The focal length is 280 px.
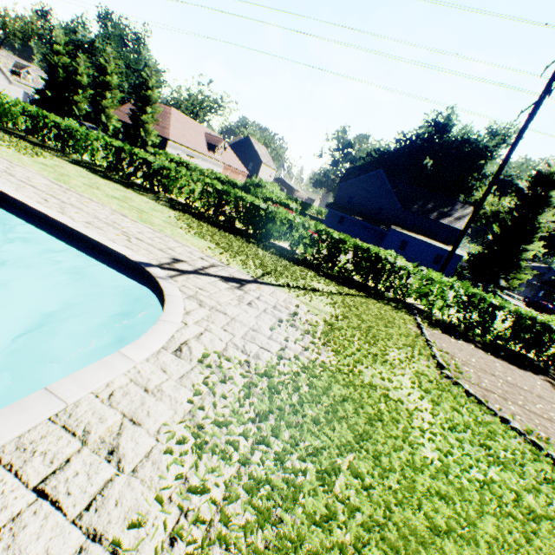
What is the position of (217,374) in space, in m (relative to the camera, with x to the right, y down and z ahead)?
(-0.82, 1.32, 3.78)

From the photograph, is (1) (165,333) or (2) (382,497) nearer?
(2) (382,497)

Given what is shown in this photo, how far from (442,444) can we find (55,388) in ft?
16.4

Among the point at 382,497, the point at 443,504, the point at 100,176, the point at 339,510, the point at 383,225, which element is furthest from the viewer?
the point at 383,225

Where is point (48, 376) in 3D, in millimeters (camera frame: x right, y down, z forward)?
(-5089, 2211, 6180)

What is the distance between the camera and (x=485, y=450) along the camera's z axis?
4371 millimetres

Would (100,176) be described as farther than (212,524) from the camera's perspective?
Yes

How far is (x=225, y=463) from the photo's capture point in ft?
8.68

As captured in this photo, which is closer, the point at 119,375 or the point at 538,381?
the point at 119,375

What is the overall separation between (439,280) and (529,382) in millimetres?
4279

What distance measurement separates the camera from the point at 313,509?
8.38ft

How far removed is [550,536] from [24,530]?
517 cm

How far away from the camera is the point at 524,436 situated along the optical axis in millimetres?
5188

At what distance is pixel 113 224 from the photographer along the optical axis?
7.91 meters

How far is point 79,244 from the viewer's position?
6.61 metres

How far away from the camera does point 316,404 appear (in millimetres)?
3902

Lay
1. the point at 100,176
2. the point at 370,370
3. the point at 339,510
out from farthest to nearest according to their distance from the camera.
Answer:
1. the point at 100,176
2. the point at 370,370
3. the point at 339,510

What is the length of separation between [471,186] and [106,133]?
187 feet

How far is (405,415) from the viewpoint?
14.8 feet

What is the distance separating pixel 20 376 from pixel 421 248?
141ft

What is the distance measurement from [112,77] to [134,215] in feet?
123

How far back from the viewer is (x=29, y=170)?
995cm

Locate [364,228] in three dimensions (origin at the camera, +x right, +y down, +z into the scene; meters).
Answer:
(14.44, -8.12, 45.97)
